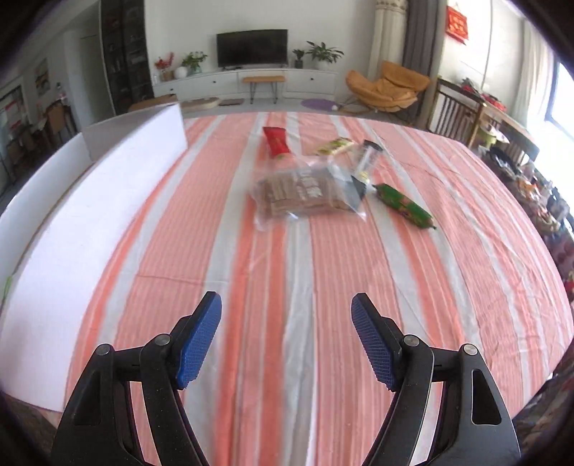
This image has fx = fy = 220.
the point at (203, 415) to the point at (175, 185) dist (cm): 29.5
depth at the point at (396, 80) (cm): 167.5
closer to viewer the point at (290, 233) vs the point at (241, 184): point at (290, 233)
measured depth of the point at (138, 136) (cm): 24.7
